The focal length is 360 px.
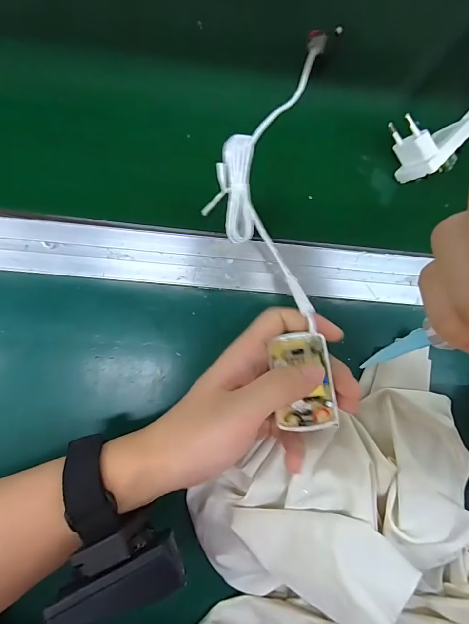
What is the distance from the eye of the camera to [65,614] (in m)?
0.185

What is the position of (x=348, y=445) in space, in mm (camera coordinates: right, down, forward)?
(80, 94, 250)

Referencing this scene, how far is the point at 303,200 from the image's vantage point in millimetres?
300

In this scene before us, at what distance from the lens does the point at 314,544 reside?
0.225 m

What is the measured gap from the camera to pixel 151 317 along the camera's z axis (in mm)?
273

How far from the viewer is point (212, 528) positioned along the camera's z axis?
0.823 ft

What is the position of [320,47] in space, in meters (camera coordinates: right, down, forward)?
(0.071, -0.219, 0.294)

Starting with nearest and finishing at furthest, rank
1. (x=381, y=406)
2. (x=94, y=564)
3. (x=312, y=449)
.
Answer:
(x=94, y=564) < (x=312, y=449) < (x=381, y=406)

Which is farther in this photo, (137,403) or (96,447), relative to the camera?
(137,403)

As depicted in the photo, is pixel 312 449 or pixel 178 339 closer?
pixel 312 449

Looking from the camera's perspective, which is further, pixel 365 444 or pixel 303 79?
pixel 303 79

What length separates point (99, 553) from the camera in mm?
190

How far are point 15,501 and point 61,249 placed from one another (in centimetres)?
17.3

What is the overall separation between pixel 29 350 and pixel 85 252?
84mm

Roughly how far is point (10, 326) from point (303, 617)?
0.286m

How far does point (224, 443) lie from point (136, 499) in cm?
6.9

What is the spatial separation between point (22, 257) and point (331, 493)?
27.9 centimetres

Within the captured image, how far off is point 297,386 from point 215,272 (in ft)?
0.390

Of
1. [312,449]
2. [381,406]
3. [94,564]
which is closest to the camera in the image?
[94,564]

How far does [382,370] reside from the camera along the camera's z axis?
0.923 ft

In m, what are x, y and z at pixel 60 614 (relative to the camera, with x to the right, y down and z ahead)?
(-0.090, 0.157, 0.184)

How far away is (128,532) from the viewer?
196 millimetres

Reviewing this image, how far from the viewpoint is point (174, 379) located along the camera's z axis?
272mm
